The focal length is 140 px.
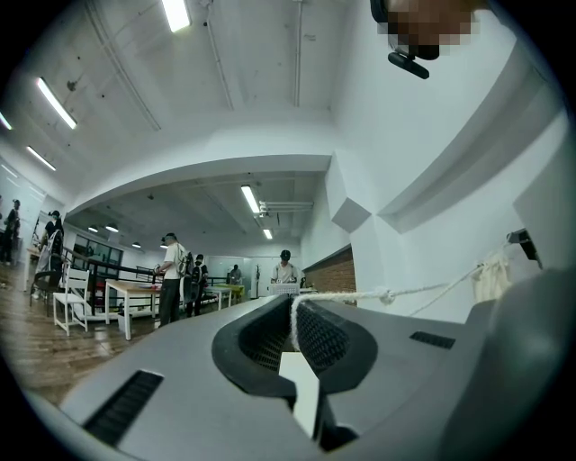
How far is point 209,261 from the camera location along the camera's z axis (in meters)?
5.532

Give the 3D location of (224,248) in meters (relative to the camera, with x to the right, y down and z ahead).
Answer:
(-2.684, 0.882, 5.587)

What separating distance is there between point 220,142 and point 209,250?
5372 mm

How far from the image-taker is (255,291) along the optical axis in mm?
5463

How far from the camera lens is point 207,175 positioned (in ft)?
4.510

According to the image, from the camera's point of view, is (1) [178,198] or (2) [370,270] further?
(1) [178,198]

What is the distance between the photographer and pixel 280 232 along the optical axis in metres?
6.007

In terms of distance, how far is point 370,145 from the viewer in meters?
0.798

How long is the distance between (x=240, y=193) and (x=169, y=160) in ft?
7.843

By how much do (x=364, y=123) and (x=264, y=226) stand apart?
4.329m

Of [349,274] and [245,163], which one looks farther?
[349,274]

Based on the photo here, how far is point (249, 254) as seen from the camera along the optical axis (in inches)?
219.55

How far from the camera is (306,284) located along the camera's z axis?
468.4cm

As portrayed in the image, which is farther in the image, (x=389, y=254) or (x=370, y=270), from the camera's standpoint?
(x=370, y=270)

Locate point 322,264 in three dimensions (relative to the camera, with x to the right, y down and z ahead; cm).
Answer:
(81.6, 81.7, 292.7)

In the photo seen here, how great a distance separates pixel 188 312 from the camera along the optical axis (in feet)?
9.195

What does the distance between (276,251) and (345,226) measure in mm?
4783

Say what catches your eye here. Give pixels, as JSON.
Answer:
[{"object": "bag", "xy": [490, 275]}, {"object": "cord", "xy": [361, 294]}]
